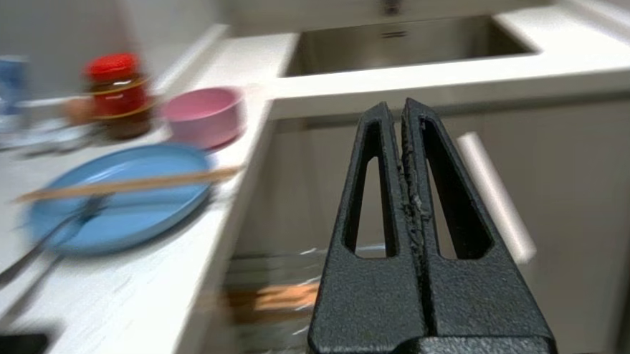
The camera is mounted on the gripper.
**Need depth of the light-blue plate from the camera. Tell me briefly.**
Depth: 50.8 centimeters.

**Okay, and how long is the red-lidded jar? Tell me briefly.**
About 12.3 centimeters.

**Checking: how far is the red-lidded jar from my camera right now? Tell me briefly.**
The red-lidded jar sits about 67.0 centimeters away.

